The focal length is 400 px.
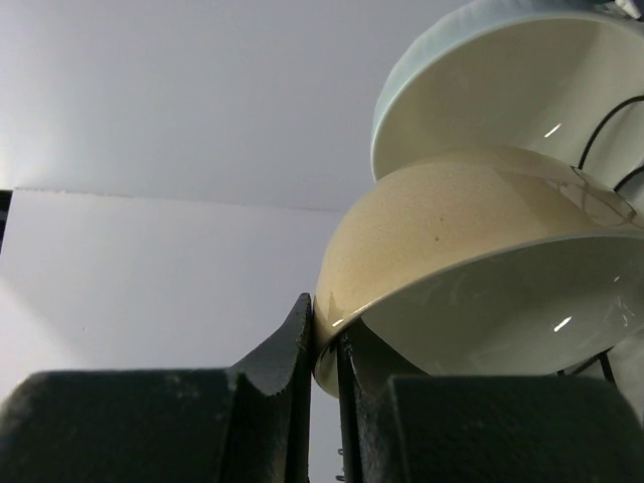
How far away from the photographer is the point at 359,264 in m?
0.11

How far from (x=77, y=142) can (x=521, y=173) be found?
2.358 ft

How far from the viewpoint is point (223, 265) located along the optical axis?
77.3cm

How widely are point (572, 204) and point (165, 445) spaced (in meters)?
0.10

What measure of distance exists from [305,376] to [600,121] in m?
0.17

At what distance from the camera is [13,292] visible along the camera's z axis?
0.80m

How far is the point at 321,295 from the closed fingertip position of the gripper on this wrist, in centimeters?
2.7

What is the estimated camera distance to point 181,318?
76.1 cm

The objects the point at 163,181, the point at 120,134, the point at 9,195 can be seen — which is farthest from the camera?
the point at 9,195

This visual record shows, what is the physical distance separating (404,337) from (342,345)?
0.09m

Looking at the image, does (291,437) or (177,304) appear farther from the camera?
(177,304)

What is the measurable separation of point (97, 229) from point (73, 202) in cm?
8.4

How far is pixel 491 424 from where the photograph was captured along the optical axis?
31 millimetres

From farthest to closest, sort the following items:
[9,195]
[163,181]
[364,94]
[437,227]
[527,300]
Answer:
[9,195] > [163,181] > [364,94] > [527,300] > [437,227]

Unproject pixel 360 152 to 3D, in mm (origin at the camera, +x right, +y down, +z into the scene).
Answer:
(43, -133, 551)

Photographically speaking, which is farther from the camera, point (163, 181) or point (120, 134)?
point (163, 181)

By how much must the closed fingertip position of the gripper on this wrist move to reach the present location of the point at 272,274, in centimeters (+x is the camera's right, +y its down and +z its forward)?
(-11.0, 3.3, 61.3)

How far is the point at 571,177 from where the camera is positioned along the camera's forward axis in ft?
0.35

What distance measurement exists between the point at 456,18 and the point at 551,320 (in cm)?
12.8

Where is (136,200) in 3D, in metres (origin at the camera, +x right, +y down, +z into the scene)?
(-0.401, -0.097, 0.814)

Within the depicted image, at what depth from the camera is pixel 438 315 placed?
0.19 m

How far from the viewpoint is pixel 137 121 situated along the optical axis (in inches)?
21.47

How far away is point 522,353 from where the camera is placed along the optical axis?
6.97 inches

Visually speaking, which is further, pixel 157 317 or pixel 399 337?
pixel 157 317

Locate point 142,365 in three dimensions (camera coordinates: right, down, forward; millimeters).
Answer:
(-359, 226, 751)

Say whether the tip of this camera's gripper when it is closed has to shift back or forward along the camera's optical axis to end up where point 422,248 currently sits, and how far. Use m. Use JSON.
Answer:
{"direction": "back", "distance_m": 0.049}

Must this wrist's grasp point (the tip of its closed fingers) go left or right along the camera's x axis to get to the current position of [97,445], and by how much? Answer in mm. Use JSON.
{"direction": "left", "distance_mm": 17}
